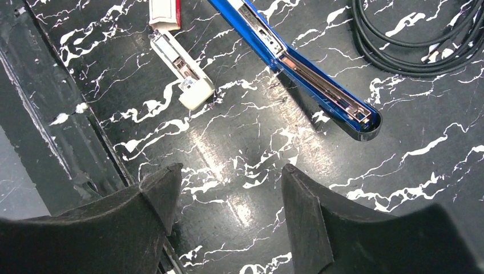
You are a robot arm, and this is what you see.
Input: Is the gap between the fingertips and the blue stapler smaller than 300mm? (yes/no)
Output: yes
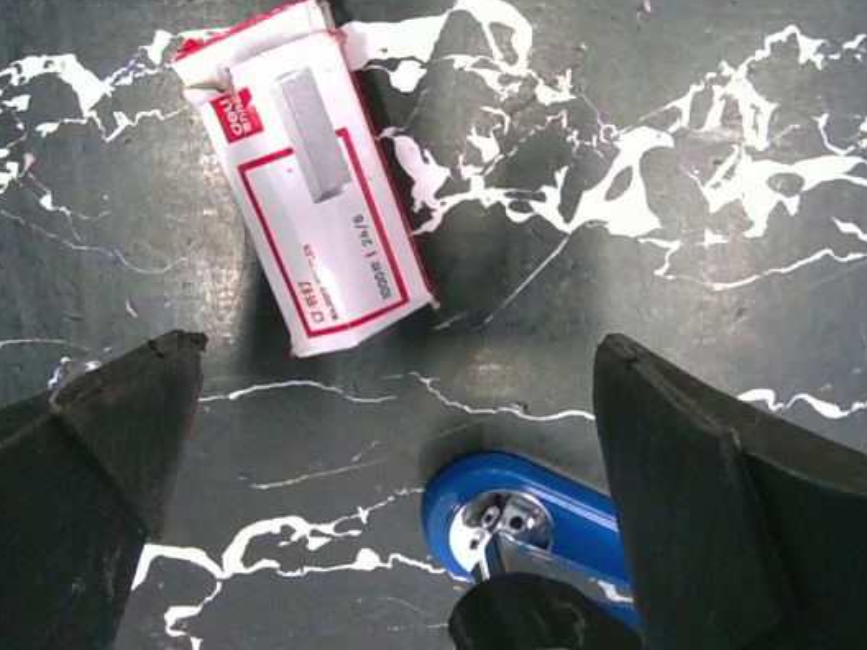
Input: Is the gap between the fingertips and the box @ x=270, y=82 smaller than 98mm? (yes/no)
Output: yes
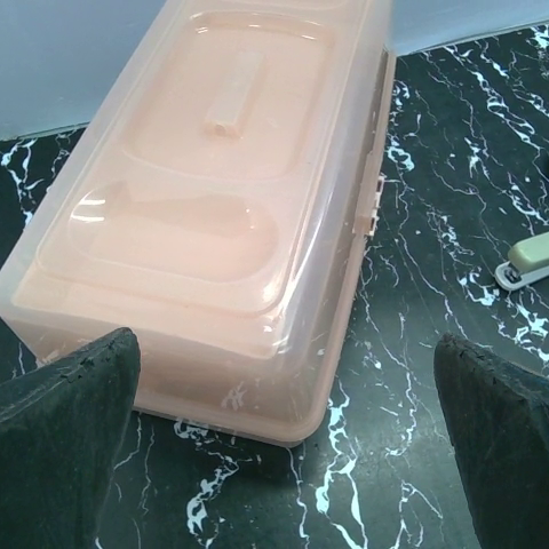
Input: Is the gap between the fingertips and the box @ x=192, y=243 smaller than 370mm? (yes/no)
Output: yes
